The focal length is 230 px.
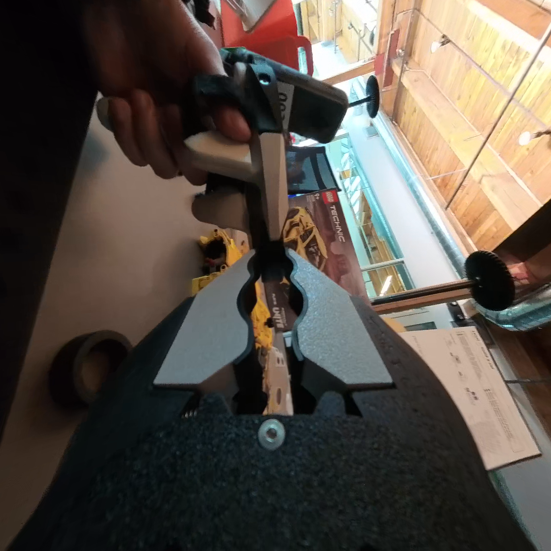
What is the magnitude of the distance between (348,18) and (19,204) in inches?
277.84

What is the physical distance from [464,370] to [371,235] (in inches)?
190.91

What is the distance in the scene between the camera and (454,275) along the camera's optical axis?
12.029 ft

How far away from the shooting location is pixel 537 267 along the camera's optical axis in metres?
2.252

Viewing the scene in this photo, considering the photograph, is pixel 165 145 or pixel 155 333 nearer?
pixel 155 333

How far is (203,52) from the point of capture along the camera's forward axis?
15.1 cm

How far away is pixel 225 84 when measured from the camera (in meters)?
0.136

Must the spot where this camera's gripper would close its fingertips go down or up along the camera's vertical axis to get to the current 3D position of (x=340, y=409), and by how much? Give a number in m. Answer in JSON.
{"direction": "down", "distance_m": 0.048}

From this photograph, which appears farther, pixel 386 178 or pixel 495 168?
pixel 386 178

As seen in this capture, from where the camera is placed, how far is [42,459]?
10.9 centimetres

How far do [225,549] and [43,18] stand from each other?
0.259 metres

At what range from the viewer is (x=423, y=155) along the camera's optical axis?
15.155 feet

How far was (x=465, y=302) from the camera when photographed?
3.449 meters

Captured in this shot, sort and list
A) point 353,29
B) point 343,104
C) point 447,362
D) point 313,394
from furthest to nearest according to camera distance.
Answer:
point 353,29 → point 447,362 → point 343,104 → point 313,394

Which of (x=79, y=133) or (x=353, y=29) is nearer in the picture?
(x=79, y=133)

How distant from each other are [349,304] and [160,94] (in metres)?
0.196

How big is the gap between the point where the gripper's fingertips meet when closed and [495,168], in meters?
4.218

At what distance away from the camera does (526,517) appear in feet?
8.659

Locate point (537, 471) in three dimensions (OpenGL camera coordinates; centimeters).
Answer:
(304.7, -227.8, -269.2)

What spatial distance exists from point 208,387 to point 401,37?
6185mm

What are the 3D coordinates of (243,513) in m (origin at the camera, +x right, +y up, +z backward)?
(-0.005, -0.041, -0.040)

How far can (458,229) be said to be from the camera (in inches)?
156.70

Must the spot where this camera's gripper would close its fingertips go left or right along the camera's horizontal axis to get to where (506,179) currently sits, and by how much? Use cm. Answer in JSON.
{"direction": "right", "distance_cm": 287.5}

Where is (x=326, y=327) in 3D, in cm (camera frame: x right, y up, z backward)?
(1.8, -1.8, -8.1)

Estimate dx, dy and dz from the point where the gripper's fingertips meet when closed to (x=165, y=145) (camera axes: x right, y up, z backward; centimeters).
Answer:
(-7.7, 7.7, -1.2)

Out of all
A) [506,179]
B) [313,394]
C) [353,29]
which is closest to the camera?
[313,394]

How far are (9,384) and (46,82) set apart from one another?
0.162 metres
